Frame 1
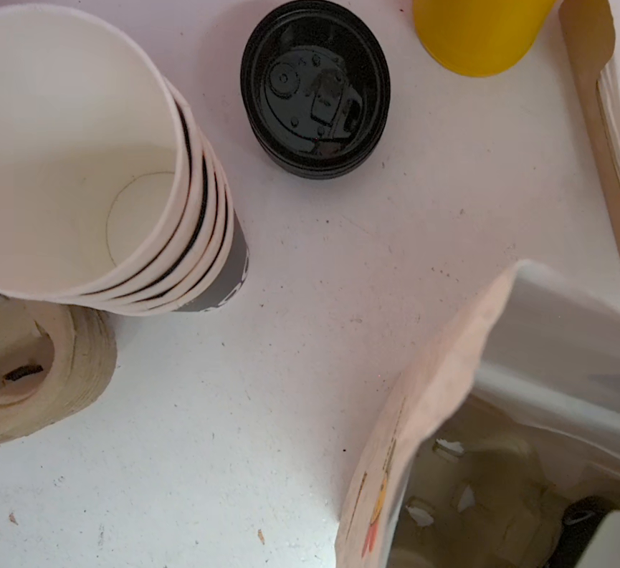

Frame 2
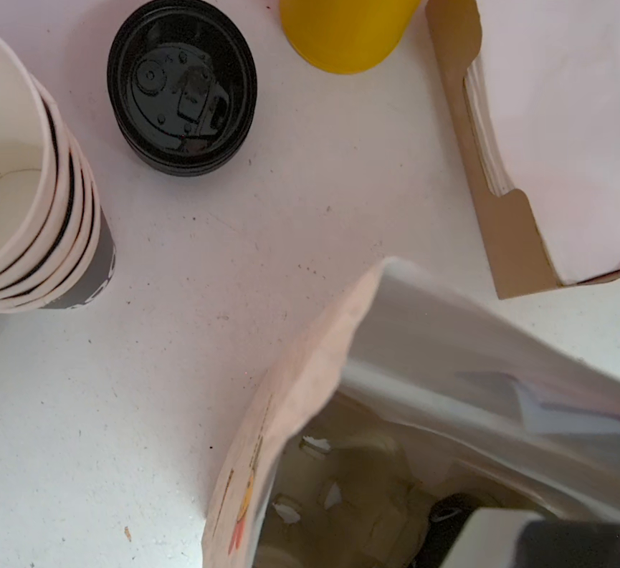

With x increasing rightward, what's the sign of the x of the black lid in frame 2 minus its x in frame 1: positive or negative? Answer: Negative.
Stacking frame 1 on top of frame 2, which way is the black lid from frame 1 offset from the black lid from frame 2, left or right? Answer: Right.
